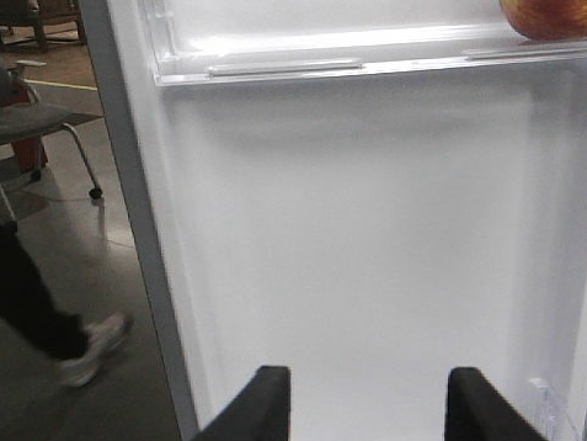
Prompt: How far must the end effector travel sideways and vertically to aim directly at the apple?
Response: 9.8 centimeters to the right, then 8.0 centimeters up

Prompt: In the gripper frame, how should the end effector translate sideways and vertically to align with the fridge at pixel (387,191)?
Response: 1.5 centimeters to the right, then 3.8 centimeters down

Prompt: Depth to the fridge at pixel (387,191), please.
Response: about 43.5 centimeters

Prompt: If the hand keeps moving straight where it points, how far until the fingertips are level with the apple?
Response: about 26.3 centimeters

